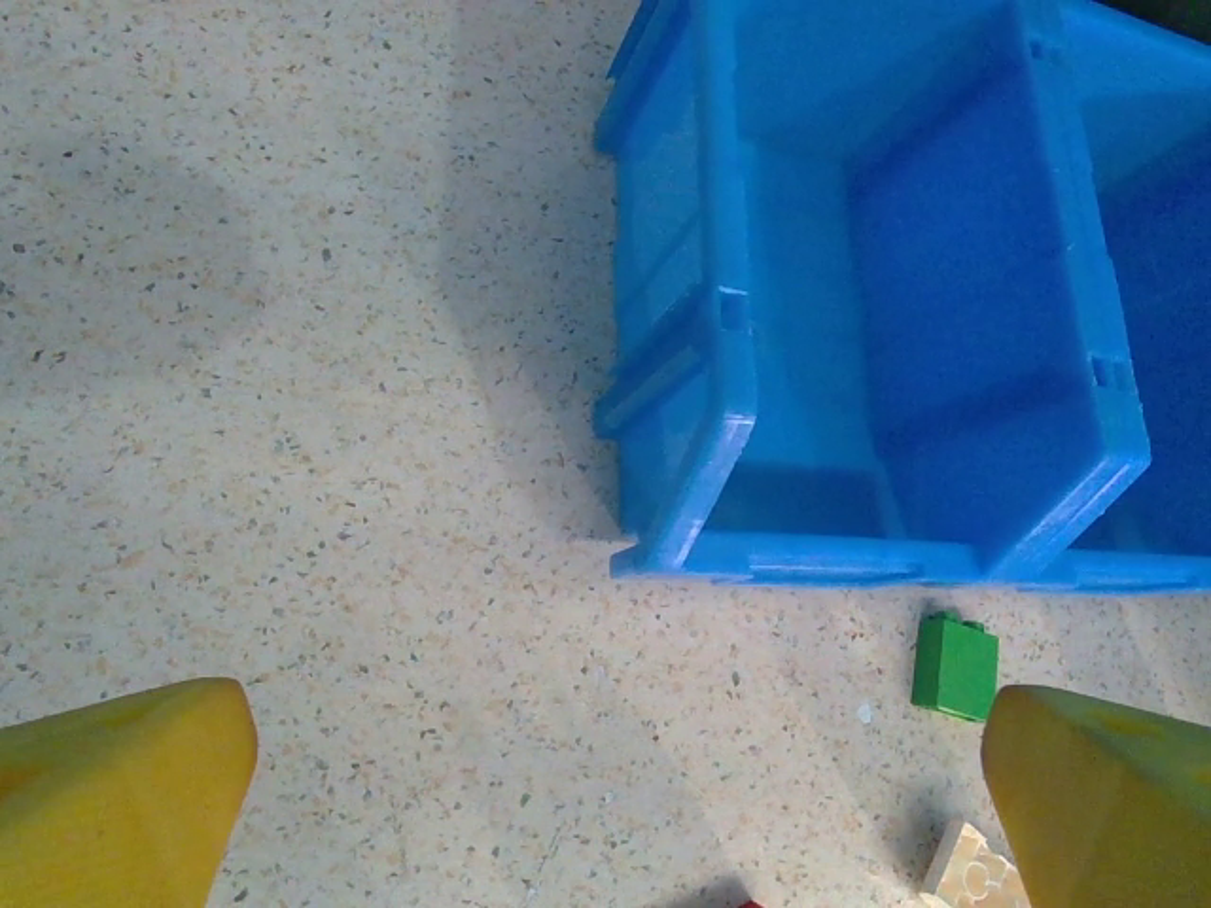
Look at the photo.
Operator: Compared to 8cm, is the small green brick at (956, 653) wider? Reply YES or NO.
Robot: NO.
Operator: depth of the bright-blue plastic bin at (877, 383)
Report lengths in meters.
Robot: 0.353m.
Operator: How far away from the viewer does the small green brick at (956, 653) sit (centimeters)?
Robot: 31.9cm.
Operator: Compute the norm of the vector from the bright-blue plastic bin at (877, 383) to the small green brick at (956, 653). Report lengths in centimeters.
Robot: 12.8cm.
